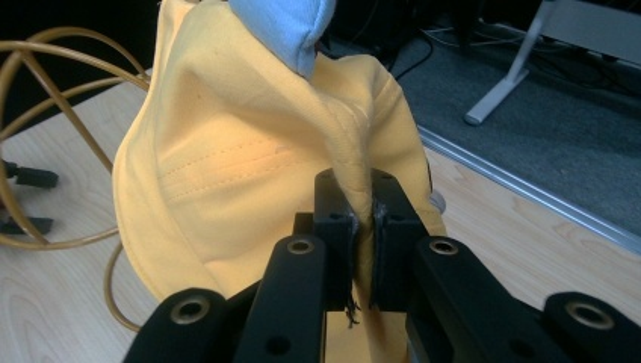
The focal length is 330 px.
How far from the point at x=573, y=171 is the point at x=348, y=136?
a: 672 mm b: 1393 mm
b
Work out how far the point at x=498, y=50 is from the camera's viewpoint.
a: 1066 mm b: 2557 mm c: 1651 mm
c
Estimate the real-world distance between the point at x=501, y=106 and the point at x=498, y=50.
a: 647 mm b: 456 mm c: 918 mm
b
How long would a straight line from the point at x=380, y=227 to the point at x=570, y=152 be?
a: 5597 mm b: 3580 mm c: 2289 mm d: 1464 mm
d
